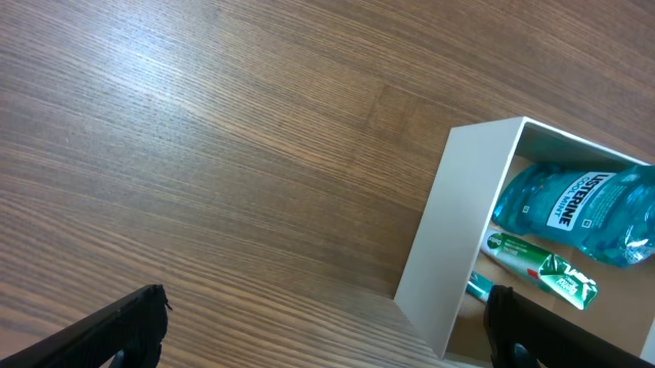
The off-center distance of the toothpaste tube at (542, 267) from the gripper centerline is 167 millimetres right.
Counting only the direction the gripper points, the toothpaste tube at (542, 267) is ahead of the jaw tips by 130 millimetres.
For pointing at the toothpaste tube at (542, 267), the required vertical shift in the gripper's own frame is down.
